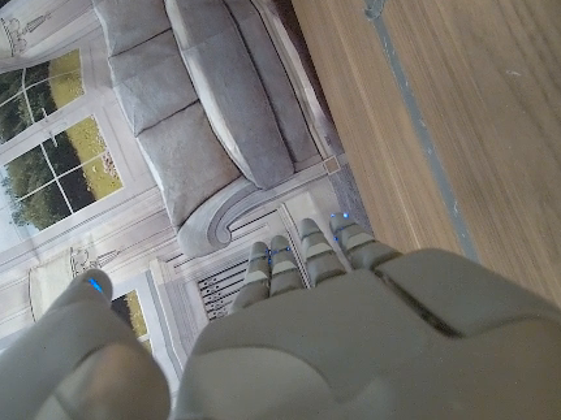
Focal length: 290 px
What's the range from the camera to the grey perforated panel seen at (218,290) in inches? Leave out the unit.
20.8
